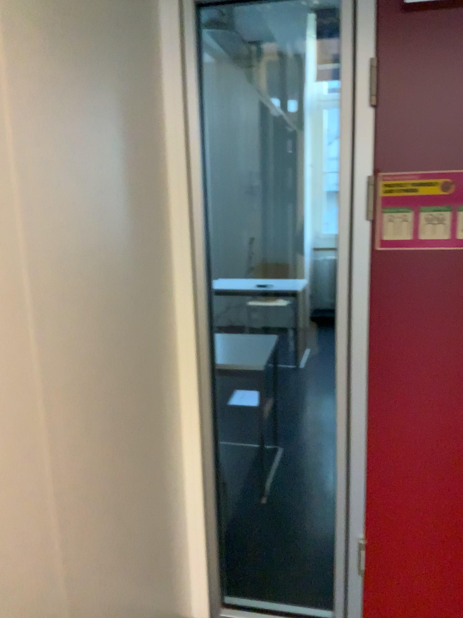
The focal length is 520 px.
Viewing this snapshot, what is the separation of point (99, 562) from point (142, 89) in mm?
1173

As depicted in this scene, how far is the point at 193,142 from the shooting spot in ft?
5.13

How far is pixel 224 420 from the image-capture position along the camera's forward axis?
3.66m

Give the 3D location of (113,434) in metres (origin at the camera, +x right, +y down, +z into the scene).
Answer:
(-0.28, 0.32, 1.24)

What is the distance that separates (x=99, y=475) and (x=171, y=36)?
1.19 metres

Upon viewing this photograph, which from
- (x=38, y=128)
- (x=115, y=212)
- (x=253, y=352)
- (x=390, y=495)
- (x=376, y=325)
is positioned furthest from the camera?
(x=253, y=352)

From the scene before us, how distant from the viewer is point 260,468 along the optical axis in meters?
3.04

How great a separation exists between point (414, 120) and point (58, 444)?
1.18 metres

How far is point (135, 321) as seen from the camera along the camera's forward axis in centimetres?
136

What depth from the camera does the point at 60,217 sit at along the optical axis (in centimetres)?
99

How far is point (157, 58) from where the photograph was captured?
1.46 m

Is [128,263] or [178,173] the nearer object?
[128,263]

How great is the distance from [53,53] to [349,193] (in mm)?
849

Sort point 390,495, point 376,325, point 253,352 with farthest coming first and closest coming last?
point 253,352 > point 390,495 > point 376,325

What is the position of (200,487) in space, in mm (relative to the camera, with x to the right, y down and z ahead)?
(-105, 641, 1795)

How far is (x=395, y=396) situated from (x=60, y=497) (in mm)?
992

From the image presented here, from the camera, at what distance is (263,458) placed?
10.3ft

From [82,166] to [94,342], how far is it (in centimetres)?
38

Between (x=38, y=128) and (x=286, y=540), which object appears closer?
(x=38, y=128)

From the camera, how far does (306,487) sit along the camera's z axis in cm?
282

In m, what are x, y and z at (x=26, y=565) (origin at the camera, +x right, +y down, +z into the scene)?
(-0.36, 0.46, 0.91)

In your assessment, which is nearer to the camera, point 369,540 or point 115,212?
point 115,212

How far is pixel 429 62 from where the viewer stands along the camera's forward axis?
4.43 feet
